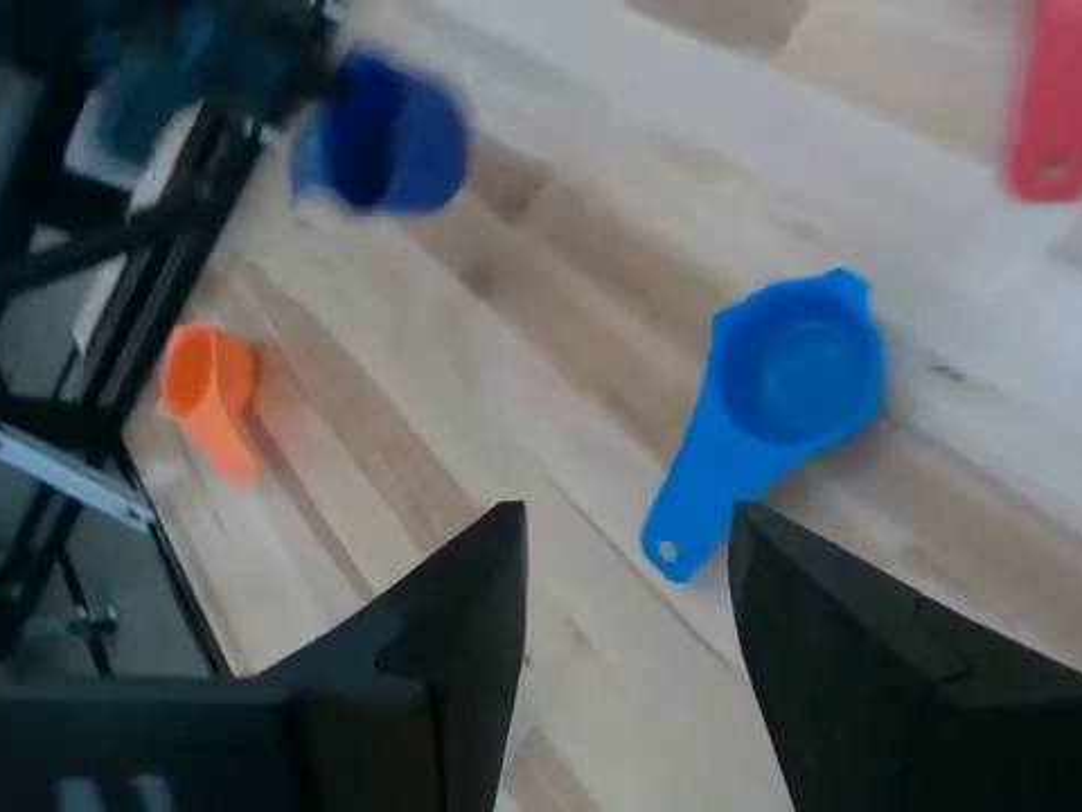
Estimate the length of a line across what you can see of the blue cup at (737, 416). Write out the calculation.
Actual size ≈ 10.8 cm
Opposite edges: (661, 483), (872, 299)
Size in the image = √((872 − 661)² + (483 − 299)²) = 280 px
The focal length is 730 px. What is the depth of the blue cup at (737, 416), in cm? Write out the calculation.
Distance = focal length × actual size ÷ size in the image = 730 × 10.8 ÷ 280 = 28.2 cm
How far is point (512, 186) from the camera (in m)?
0.422
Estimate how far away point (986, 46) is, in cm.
28.5
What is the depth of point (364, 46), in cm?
53.0
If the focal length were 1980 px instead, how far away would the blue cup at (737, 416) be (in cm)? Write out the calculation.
Distance = focal length × actual size ÷ size in the image = 1980 × 10.8 ÷ 280 = 76.4 cm
